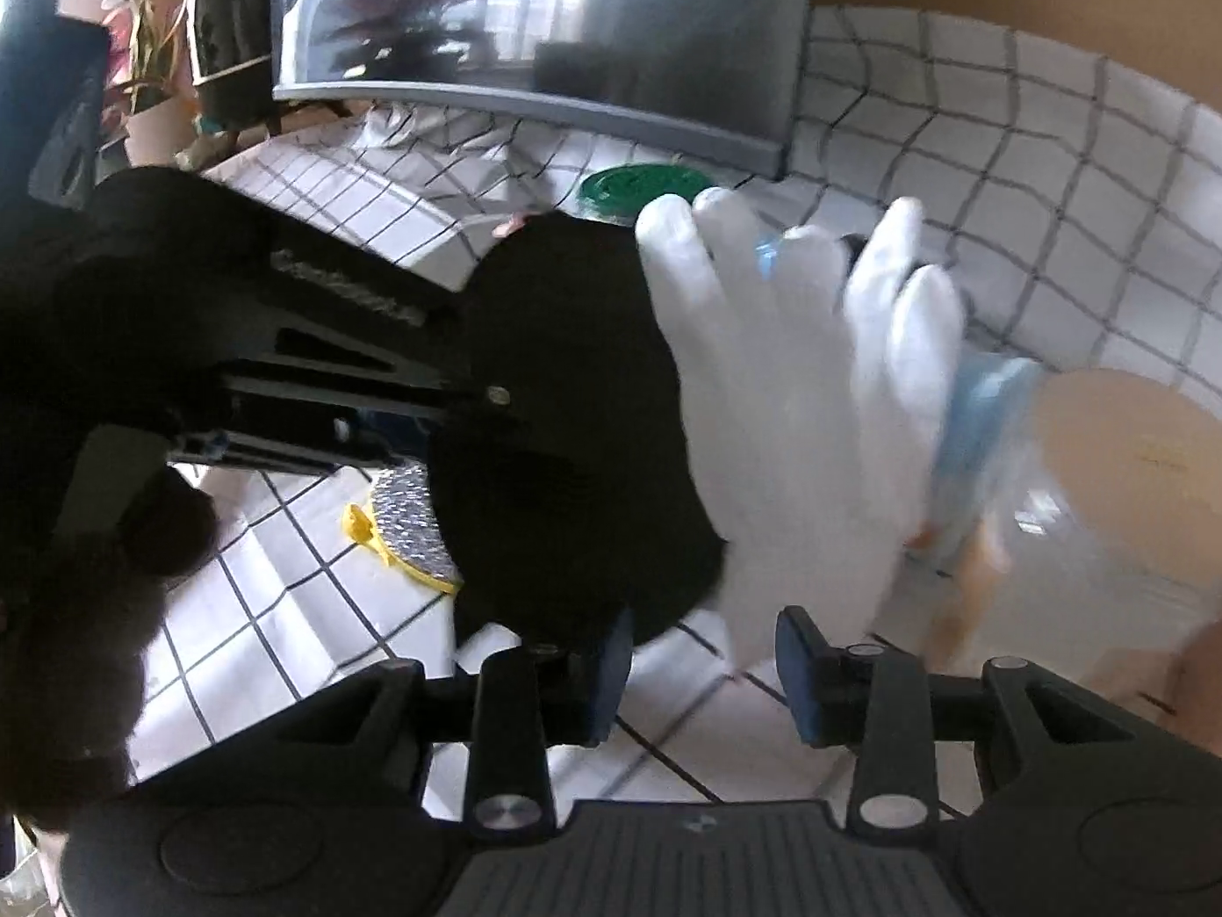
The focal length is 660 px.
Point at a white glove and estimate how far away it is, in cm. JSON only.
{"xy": [811, 406], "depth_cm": 20.8}
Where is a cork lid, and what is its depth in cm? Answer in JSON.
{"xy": [1142, 465], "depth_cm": 12.9}
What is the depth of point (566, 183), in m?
0.45
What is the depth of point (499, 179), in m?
0.45
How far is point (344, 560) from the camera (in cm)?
23.5
